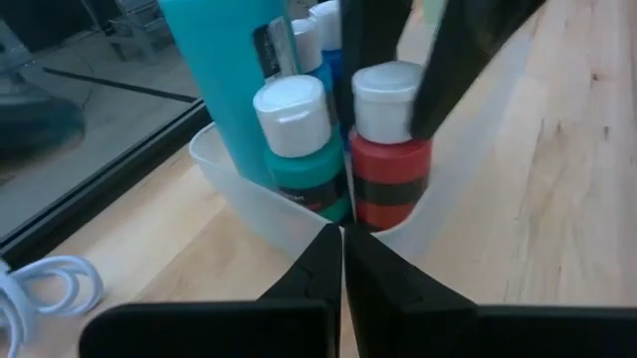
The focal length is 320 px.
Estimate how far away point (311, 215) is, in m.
0.128
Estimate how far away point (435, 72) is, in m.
0.106
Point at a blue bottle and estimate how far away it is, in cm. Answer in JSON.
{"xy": [231, 34], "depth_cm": 14.4}
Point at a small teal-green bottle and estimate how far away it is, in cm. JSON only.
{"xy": [304, 152], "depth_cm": 12.6}
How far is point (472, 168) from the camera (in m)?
0.212
